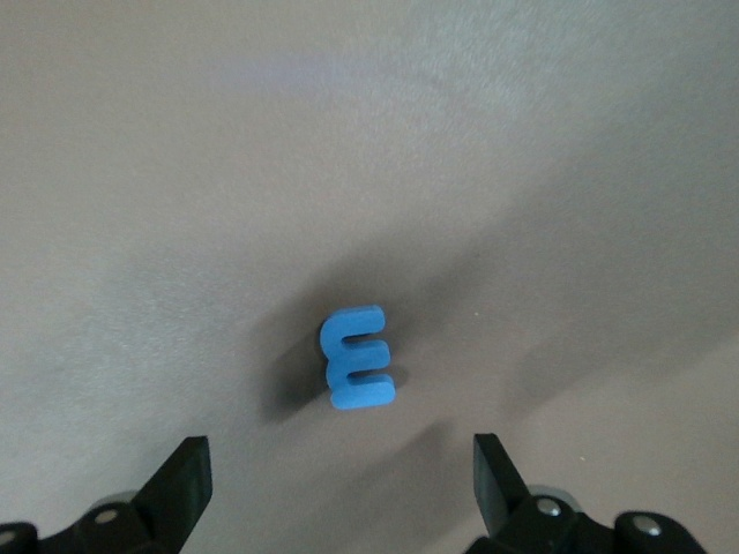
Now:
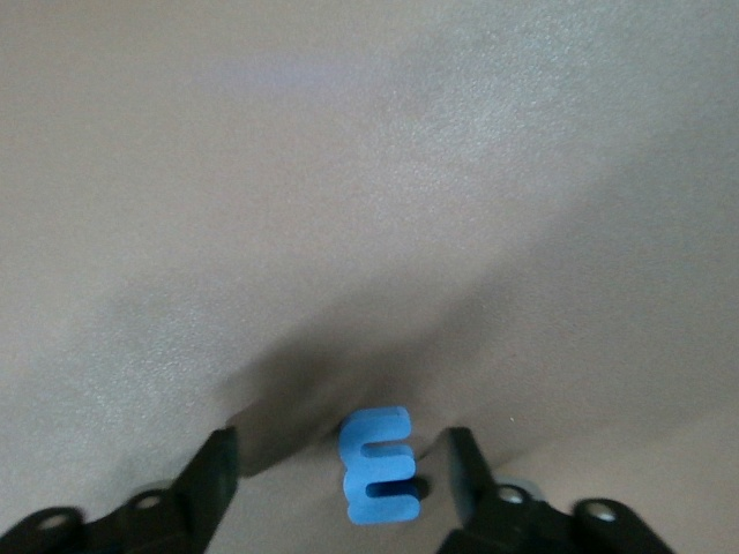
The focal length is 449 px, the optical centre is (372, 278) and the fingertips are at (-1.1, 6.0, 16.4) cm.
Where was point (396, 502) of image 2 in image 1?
[373, 389]
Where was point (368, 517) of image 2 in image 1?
[349, 403]
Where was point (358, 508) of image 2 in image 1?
[340, 395]
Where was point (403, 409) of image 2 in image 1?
[378, 307]
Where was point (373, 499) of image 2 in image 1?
[353, 386]
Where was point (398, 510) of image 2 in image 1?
[376, 396]
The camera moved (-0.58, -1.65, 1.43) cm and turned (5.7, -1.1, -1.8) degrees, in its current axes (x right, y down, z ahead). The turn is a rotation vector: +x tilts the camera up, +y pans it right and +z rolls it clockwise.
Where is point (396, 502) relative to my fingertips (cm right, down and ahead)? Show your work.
In image 1: (373, 389)
Lens distortion: small
With the camera's turn undone = (373, 389) rotated by (-5.7, 1.1, 1.8) degrees = (377, 438)
Parallax in y = 438 − 502 = -64 px
Pixels from centre = 438 − 278 = 160 px
Depth = (focal length × move down − pixels from centre × move ahead) / parallax = (449 × (-1.65) − 160 × 1.43) / (-64) = (-740.85 − 228.8) / (-64) = -969.65 / (-64) = 15.2 cm
Right of the camera = (x − centre x) × depth / focal length = (396 − 372) × 15.2 / 449 = 0.8 cm
Down from the camera = (y − centre y) × depth / focal length = (502 − 278) × 15.2 / 449 = 7.6 cm
Offset = (right, down, depth) − fingertips = (0.8, 7.6, 15.2) − (-1.1, 6.0, 16.4) = (1.9, 1.6, -1.2) cm
Is that point where the fingertips would close? maybe
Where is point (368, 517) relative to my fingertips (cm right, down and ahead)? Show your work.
In image 1: (349, 403)
Lens distortion: small
With the camera's turn undone = (349, 403) rotated by (-5.7, 1.1, 1.8) degrees = (352, 452)
Parallax in y = 452 − 517 = -65 px
Pixels from centre = 452 − 278 = 174 px
Depth = (focal length × move down − pixels from centre × move ahead) / parallax = (449 × (-1.65) − 174 × 1.43) / (-65) = (-740.85 − 248.82) / (-65) = -989.67 / (-65) = 15.2 cm
Right of the camera = (x − centre x) × depth / focal length = (368 − 372) × 15.2 / 449 = -0.1 cm
Down from the camera = (y − centre y) × depth / focal length = (517 − 278) × 15.2 / 449 = 8.1 cm
Offset = (right, down, depth) − fingertips = (-0.1, 8.1, 15.2) − (-1.1, 6.0, 16.4) = (1.0, 2.1, -1.2) cm
Is that point where the fingertips would close? no
